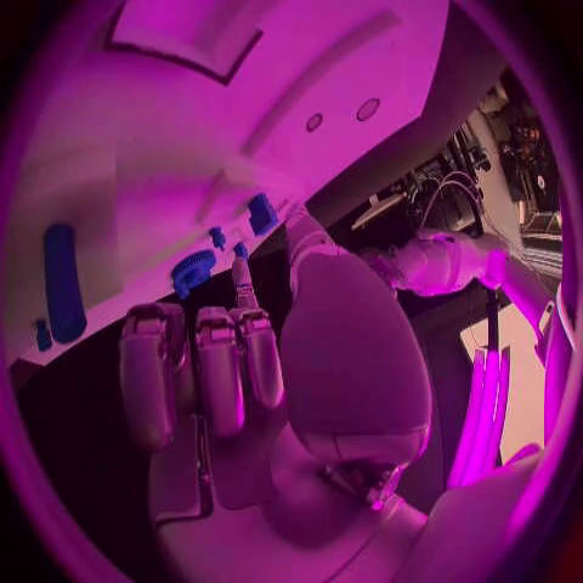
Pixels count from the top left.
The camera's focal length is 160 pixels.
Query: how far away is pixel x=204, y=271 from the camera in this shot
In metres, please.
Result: The depth is 0.19 metres.
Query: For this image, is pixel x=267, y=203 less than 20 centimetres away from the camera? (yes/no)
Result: yes
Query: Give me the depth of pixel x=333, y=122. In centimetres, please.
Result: I'd estimate 9 centimetres.
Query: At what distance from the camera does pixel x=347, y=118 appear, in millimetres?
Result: I'd say 93 millimetres.
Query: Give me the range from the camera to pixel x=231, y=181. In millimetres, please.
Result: 100 millimetres or so.
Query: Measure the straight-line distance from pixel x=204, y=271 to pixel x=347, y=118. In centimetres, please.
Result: Just about 20 centimetres.
